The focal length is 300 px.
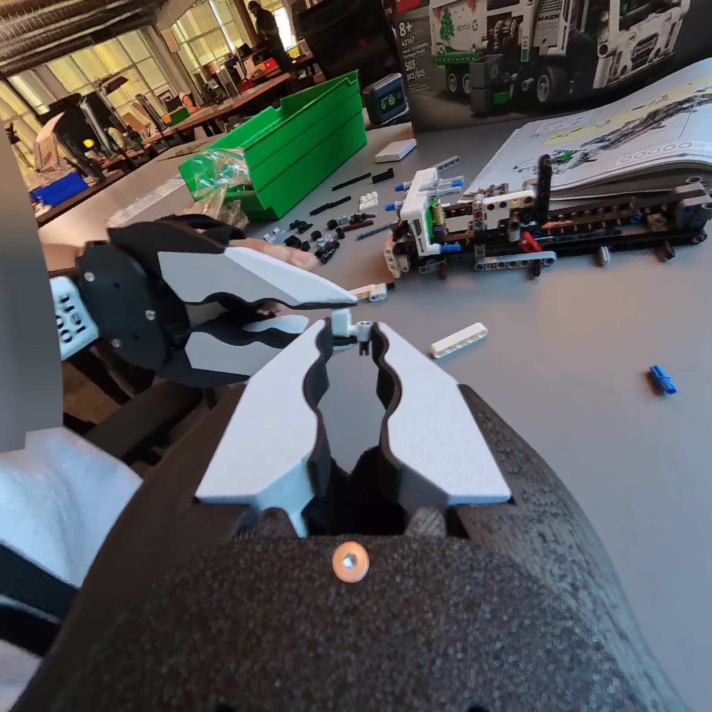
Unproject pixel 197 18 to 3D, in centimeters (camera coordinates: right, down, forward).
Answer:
(-257.3, -548.8, 486.0)

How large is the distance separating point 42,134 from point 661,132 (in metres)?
3.43

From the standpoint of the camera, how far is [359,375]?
0.22m

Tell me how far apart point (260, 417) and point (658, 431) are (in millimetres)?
177

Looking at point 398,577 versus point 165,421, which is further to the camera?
point 165,421

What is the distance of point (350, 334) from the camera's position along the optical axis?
0.14 metres

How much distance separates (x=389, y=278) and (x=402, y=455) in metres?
0.23

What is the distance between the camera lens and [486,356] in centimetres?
19.5

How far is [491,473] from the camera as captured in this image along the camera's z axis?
6.8 centimetres

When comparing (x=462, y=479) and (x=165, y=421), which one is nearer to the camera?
(x=462, y=479)

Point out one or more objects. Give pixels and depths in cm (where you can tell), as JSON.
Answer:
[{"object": "small grey connector", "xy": [364, 331], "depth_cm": 13.9}, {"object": "table", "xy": [539, 443]}, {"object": "blue pin", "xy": [662, 379], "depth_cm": 14.6}, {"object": "white beam", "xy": [458, 341], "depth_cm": 20.1}, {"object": "green bin", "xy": [308, 154], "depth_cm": 47.8}, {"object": "open instruction booklet", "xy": [616, 146], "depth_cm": 26.2}]

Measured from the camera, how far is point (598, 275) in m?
0.20

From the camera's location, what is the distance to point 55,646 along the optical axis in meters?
0.04

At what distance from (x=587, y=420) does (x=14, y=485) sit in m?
0.32

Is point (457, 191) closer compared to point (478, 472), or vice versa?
point (478, 472)

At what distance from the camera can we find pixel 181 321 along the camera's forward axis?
7.03 inches

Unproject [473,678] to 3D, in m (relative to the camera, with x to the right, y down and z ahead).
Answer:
(0.015, 0.041, 0.038)

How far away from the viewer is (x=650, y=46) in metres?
0.30
